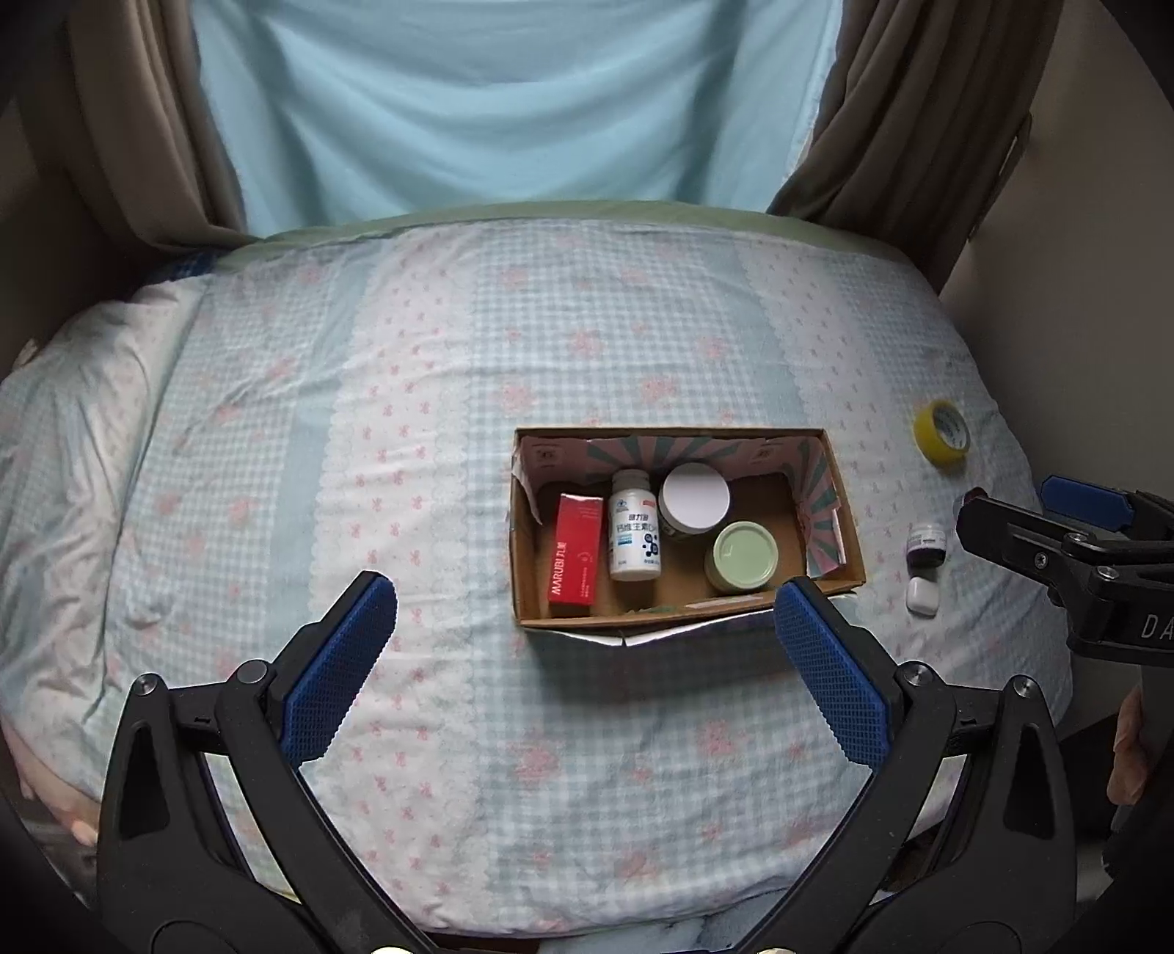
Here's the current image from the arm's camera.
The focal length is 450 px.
To reach the cardboard box at (760, 461), the red carton at (580, 514) would have to move horizontally in the image, toward the right.
For the white bottle at (633, 531) to end up where the cardboard box at (760, 461) is, the camera-frame move is 5.6 in to the right, 2.4 in up and 1.9 in forward.
the location of the white bottle at (633, 531) relative to the white round lid at (695, 494), in camera left/right, up/down, forward/back: 2.4 in to the left, 1.3 in down and 0.6 in back
